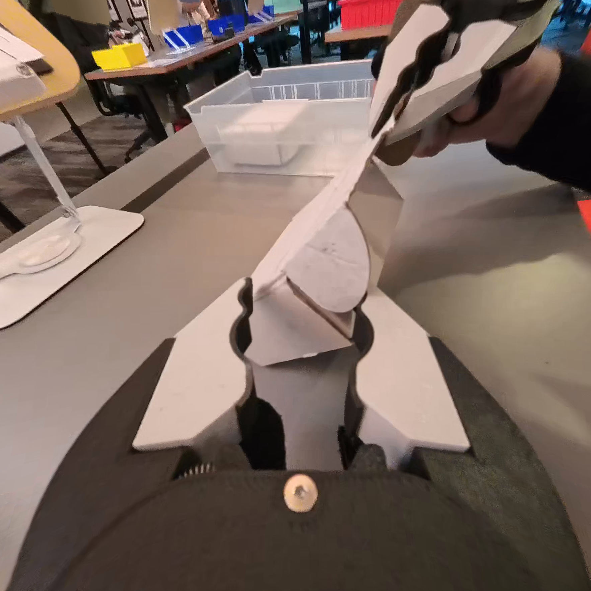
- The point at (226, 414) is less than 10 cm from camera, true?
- Yes
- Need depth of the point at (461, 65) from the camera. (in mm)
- Approx. 161 mm
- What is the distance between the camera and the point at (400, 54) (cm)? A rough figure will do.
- Approx. 17 cm
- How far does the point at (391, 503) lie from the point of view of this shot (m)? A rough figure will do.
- Approx. 0.05 m
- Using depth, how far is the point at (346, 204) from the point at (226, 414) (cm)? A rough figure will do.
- Approx. 8 cm
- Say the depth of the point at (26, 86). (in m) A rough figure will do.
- Approx. 0.30 m
